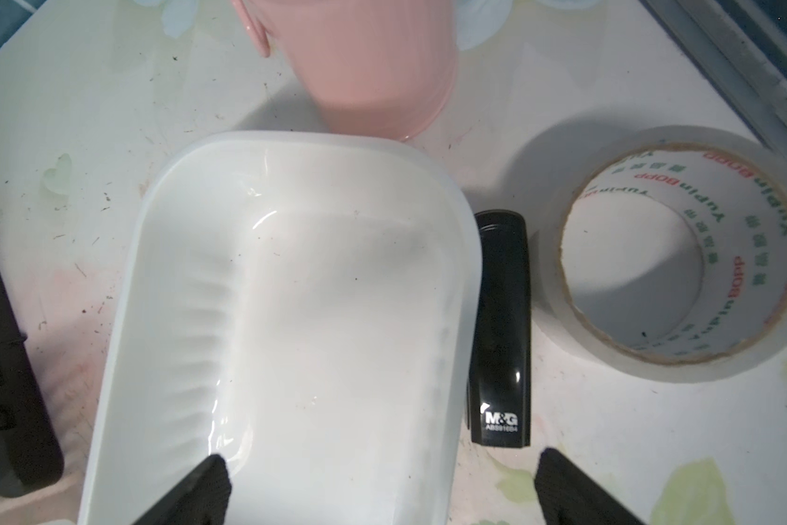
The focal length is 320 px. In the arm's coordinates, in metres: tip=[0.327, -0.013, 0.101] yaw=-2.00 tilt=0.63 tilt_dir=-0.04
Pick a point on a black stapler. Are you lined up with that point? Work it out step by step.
Black stapler: at (500, 333)
Where the gripper would land if lowered straight down: (416, 400)
Gap right in the picture ≈ 0.041 m
Gap up in the picture ≈ 0.036 m
Picture right, in the arm's axes = (cos(yaw), sin(yaw)) = (cos(-2.00), sin(-2.00)) = (-0.416, -0.909)
Picture up, in the arm's axes = (-sin(yaw), cos(yaw)) = (0.909, -0.416)
Move = gap right × picture right + gap up × picture up = 0.041 × (-0.416, -0.909) + 0.036 × (0.909, -0.416) = (0.016, -0.052) m
Goal = tip + move = (0.327, -0.013) + (0.016, -0.052) = (0.343, -0.065) m
Distance to move = √(0.016² + (-0.052)²) = 0.054 m
Lined up (within 0.02 m)? 0.054 ≥ 0.02, so no
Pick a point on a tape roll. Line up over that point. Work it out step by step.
Tape roll: at (680, 255)
Where the gripper would land if lowered straight down: (416, 400)
Gap right in the picture ≈ 0.127 m
Gap up in the picture ≈ 0.070 m
Picture right, in the arm's axes = (cos(yaw), sin(yaw)) = (cos(-2.00), sin(-2.00)) = (-0.416, -0.909)
Picture up, in the arm's axes = (-sin(yaw), cos(yaw)) = (0.909, -0.416)
Move = gap right × picture right + gap up × picture up = 0.127 × (-0.416, -0.909) + 0.070 × (0.909, -0.416) = (0.011, -0.145) m
Goal = tip + move = (0.327, -0.013) + (0.011, -0.145) = (0.338, -0.158) m
Distance to move = √(0.011² + (-0.145)²) = 0.145 m
Lined up before the move (within 0.02 m)? 0.145 ≥ 0.02, so no
